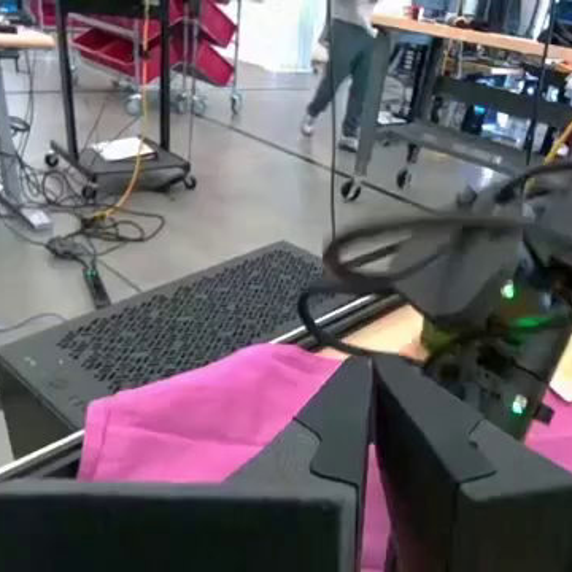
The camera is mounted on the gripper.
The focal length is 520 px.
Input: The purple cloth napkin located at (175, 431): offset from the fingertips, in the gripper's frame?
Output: It's 132 mm to the left, 189 mm down and 251 mm forward in the gripper's frame.
